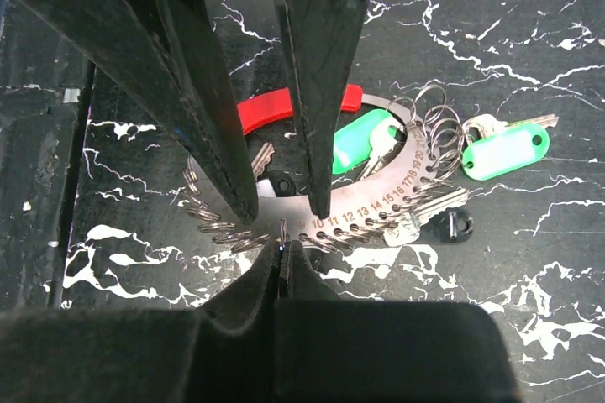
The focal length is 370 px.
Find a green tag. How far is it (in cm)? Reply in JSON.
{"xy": [498, 154], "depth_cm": 19.7}
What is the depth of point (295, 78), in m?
0.083
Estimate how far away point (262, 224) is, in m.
0.167
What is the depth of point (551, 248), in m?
0.197
